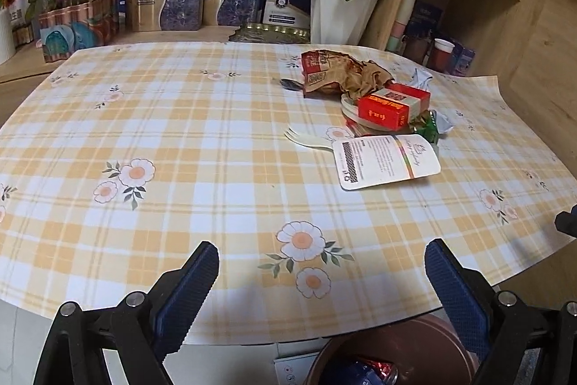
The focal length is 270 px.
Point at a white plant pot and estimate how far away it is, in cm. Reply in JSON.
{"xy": [340, 21], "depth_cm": 59.8}
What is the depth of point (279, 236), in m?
0.219
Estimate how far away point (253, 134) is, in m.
0.310
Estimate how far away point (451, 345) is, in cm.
31.8
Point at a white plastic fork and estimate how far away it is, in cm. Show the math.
Pixel: (305, 140)
Opposite edges: (285, 132), (332, 148)
Size in pixels = sqrt((332 - 285)^2 + (148 - 132)^2) = 50 px
True size ≈ 6.0 cm
Depth = focal length * true size / size in pixels = 270 * 6.0 / 50 = 32.4 cm
